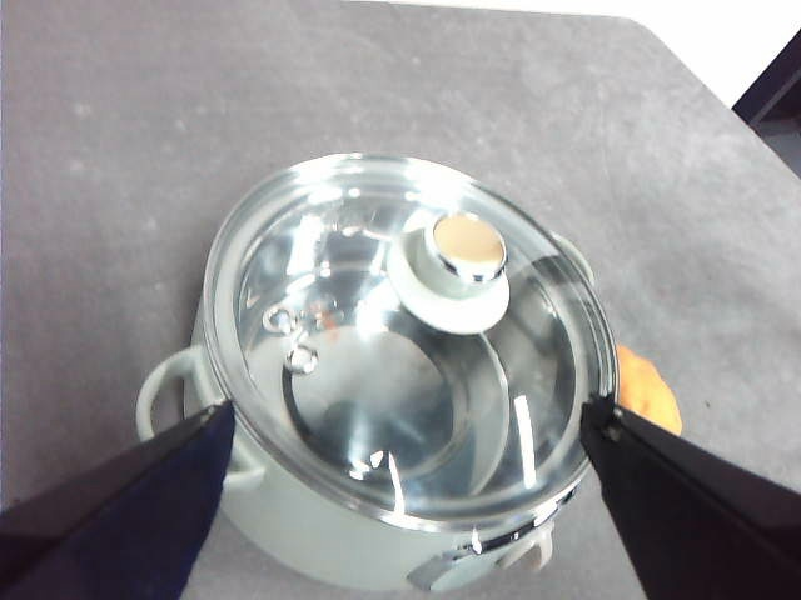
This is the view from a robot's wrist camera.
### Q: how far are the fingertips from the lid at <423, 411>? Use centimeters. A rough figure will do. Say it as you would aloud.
twenty-seven centimetres

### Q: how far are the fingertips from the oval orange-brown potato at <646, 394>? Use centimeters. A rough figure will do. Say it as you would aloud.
thirty-six centimetres

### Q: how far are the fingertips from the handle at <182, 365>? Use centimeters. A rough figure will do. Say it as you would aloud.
eighteen centimetres

